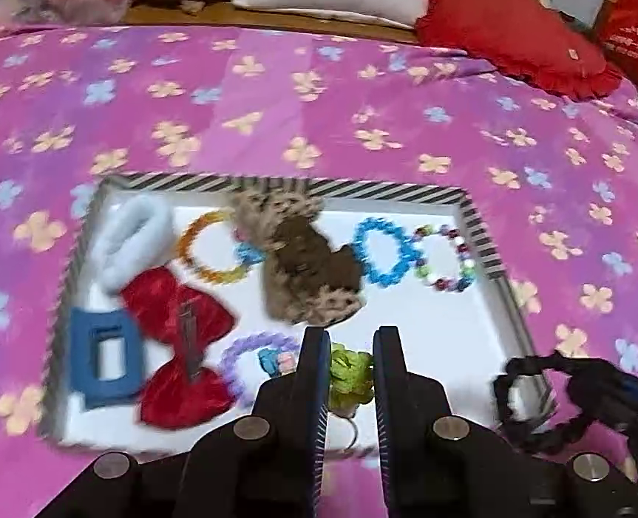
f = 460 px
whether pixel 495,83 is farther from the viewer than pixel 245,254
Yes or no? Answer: yes
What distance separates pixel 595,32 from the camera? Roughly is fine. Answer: 111 cm
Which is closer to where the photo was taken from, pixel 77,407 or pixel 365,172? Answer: pixel 77,407
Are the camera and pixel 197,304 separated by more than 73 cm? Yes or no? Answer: no
